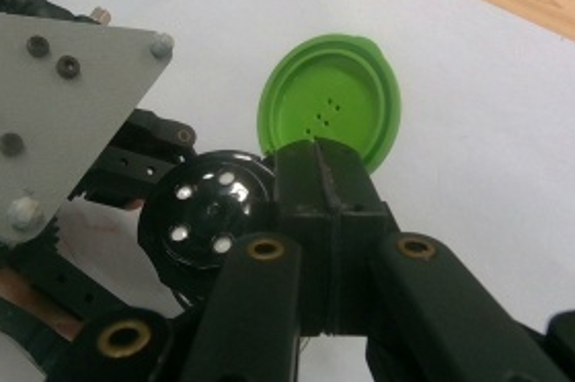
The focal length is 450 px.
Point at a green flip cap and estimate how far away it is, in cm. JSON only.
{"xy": [331, 99], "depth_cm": 10.4}
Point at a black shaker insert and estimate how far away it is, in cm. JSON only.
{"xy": [210, 204], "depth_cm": 11.3}
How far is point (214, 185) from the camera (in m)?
0.115
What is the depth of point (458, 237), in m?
0.208
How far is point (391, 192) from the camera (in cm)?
22.6
